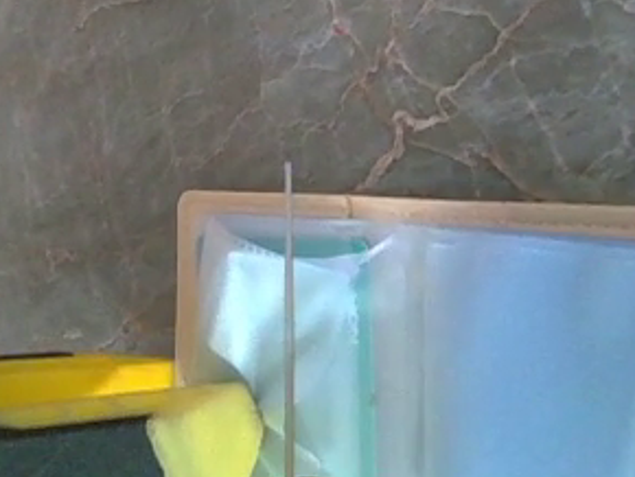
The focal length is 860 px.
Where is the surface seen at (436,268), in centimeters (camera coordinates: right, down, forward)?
(2.3, 0.6, 16.6)

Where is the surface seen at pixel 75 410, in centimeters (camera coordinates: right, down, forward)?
(-4.9, 3.4, 17.2)

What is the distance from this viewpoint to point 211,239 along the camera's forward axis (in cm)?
21.9

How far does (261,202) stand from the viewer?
209mm

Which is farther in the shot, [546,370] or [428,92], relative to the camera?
[428,92]

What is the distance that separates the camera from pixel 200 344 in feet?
0.727

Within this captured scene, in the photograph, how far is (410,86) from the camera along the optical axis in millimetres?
173

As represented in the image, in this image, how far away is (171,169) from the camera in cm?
24.1

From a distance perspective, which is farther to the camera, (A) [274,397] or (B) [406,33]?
(A) [274,397]

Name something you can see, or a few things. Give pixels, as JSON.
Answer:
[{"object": "clear sleeve", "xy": [550, 408]}, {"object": "card", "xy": [287, 320]}]

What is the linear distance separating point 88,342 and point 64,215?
0.146 feet

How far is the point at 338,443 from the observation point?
0.185m

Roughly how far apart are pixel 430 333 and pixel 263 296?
4.5 centimetres

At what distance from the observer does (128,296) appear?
0.865 feet

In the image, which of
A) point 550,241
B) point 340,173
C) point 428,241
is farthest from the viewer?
point 340,173

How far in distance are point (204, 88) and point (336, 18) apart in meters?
0.052

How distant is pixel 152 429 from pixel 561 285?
8.1 centimetres

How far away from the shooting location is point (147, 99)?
0.812 feet
